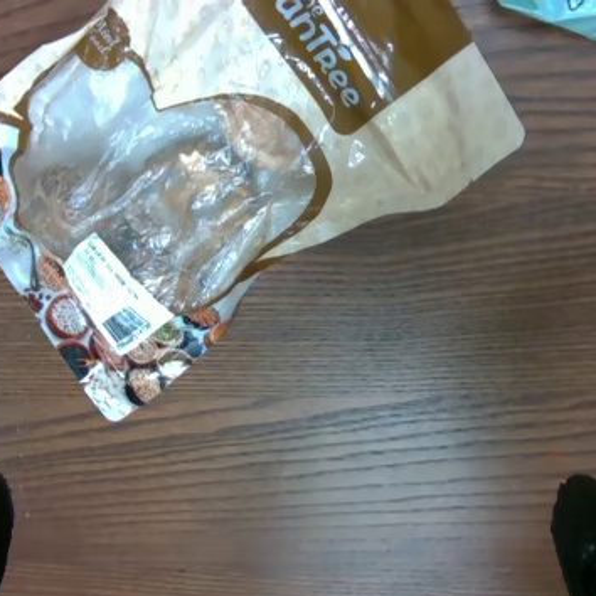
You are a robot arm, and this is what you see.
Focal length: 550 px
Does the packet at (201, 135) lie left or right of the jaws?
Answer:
Left
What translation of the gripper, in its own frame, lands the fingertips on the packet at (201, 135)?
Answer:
3.7 cm to the left / 4.2 cm up / 14.5 cm forward
